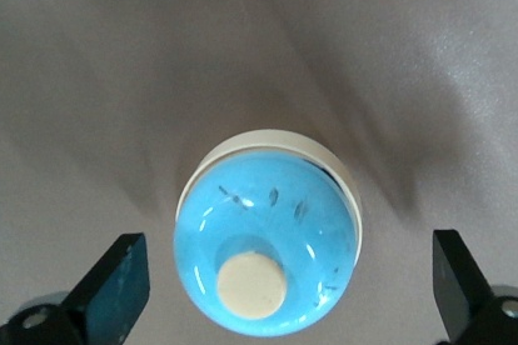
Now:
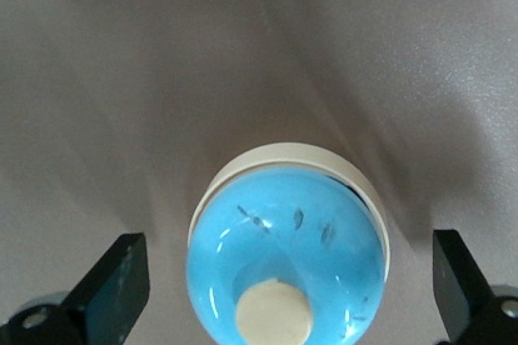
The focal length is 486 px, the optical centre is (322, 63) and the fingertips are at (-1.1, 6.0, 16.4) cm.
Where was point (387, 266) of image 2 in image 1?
[359, 241]
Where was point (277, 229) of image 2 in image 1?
[254, 207]
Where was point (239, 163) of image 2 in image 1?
[224, 147]
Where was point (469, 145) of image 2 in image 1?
[453, 128]
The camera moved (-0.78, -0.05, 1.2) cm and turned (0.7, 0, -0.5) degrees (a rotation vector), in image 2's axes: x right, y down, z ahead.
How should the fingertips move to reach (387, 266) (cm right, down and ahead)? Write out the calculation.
In image 1: (359, 241)
Lens distortion: small
Corrected for the turn = (359, 241) rotated by (-0.7, 0, 0.5) degrees = (358, 248)
Disparity in x = 358 - 387 = -29 px
Pixels from centre = 358 - 322 = 36 px
Depth = (focal length * move right - pixels from centre * move ahead) / disparity = (486 * (-0.78) - 36 * 1.2) / (-29) = (-379.08 - 43.2) / (-29) = -422.28 / (-29) = 14.6 cm
Right of the camera = (x - centre x) * depth / focal length = (387 - 322) * 14.6 / 486 = 2.0 cm
Down from the camera = (y - centre y) * depth / focal length = (266 - 63) * 14.6 / 486 = 6.1 cm
From the fingertips = (right, down, depth) - fingertips = (2.0, 6.1, 14.6) - (-1.1, 6.0, 16.4) = (3.1, 0.1, -1.8) cm
Would closing now pinch that exact spot? maybe
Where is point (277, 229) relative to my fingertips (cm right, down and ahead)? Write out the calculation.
In image 1: (254, 207)
Lens distortion: small
Corrected for the turn = (254, 207) rotated by (-0.7, 0, 0.5) degrees = (252, 213)
Disparity in x = 252 - 277 = -25 px
Pixels from centre = 252 - 322 = -70 px
Depth = (focal length * move right - pixels from centre * move ahead) / disparity = (486 * (-0.78) - (-70) * 1.2) / (-25) = (-379.08 - (-84)) / (-25) = -295.08 / (-25) = 11.8 cm
Right of the camera = (x - centre x) * depth / focal length = (277 - 322) * 11.8 / 486 = -1.1 cm
Down from the camera = (y - centre y) * depth / focal length = (229 - 63) * 11.8 / 486 = 4.0 cm
From the fingertips = (right, down, depth) - fingertips = (-1.1, 4.0, 11.8) - (-1.1, 6.0, 16.4) = (0.0, -2.0, -4.6) cm
Would closing now pinch that exact spot? no
